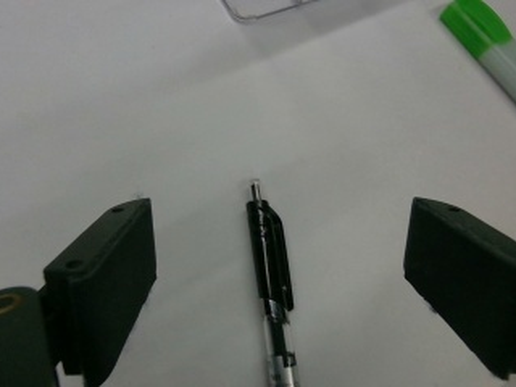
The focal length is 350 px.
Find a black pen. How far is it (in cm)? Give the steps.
Position in the image: (268, 245)
Endpoints: (258, 285), (290, 281)
Size in pixels = √((290 - 258)² + (285 - 281)²) = 32 px
True size ≈ 1.4 cm
Depth = focal length · true size / size in pixels = 350 · 1.4 / 32 = 15.3 cm
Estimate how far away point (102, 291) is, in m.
0.070
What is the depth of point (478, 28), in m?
0.218
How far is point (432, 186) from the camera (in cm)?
18.8
